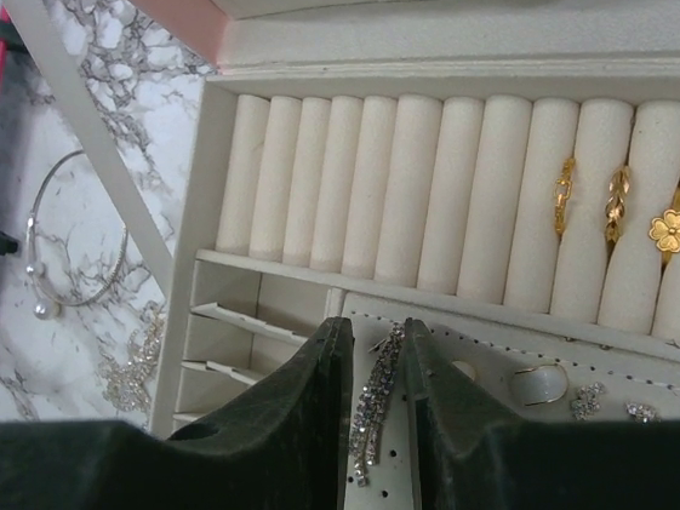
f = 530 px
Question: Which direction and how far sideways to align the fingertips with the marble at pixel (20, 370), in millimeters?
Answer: 273 mm to the left

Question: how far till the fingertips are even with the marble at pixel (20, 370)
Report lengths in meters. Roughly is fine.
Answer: 0.11 m

